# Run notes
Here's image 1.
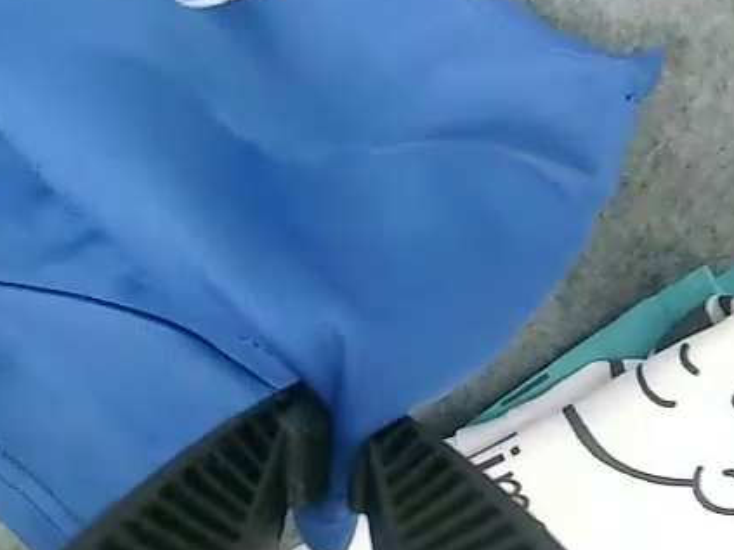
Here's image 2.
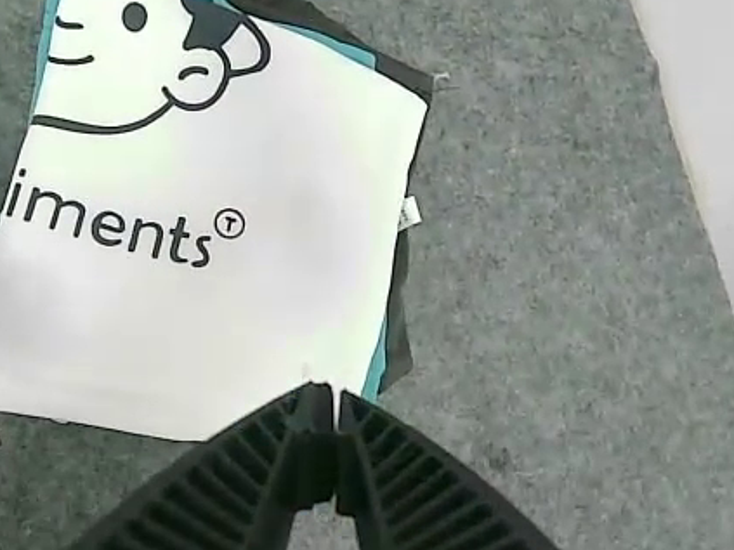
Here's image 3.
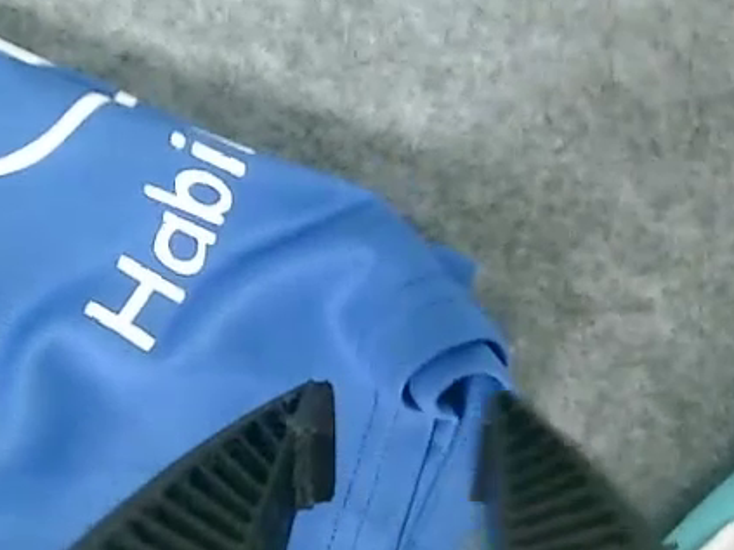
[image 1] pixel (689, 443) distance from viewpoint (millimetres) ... 239
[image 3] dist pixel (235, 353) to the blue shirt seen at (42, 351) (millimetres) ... 46
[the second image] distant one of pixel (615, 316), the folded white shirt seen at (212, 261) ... pixel (615, 316)
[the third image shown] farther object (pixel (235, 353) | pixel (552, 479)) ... pixel (235, 353)
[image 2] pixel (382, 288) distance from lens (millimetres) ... 305
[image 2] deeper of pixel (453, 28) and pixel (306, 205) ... pixel (453, 28)
